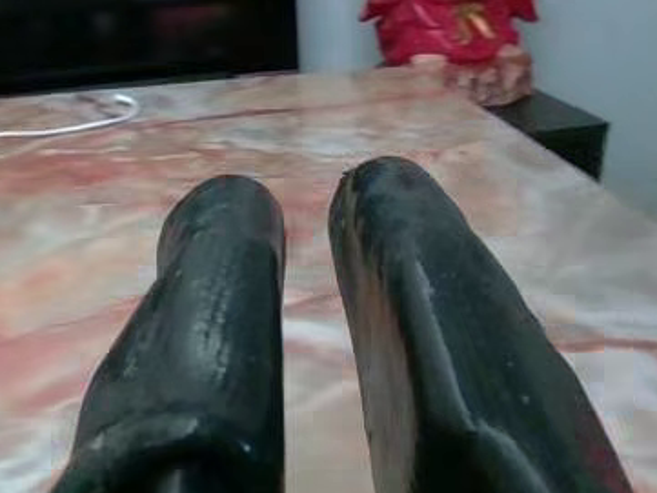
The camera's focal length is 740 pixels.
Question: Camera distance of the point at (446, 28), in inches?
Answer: Around 45.4 inches.

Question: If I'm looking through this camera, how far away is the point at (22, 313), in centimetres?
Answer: The camera is 35.4 centimetres from the point at (22, 313).

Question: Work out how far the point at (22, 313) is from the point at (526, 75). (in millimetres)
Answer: Roughly 1038 millimetres.

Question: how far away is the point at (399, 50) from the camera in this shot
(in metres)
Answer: Estimated at 1.176 metres.

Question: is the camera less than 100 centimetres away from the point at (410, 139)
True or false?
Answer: true

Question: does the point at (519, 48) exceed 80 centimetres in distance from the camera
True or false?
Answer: true

